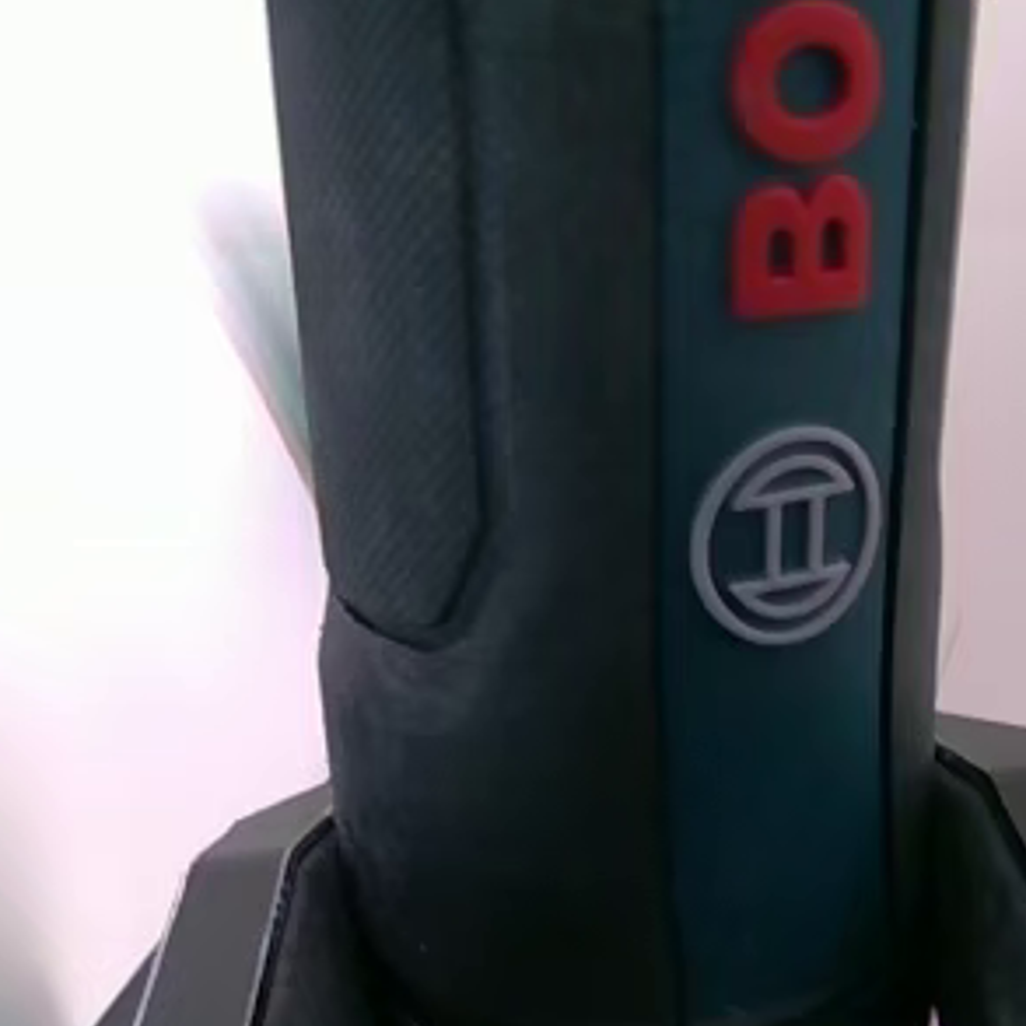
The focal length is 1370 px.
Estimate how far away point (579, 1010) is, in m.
0.07
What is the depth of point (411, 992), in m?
0.08
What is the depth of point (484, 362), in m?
0.06
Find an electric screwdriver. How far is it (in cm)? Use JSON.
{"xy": [618, 92], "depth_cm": 5.6}
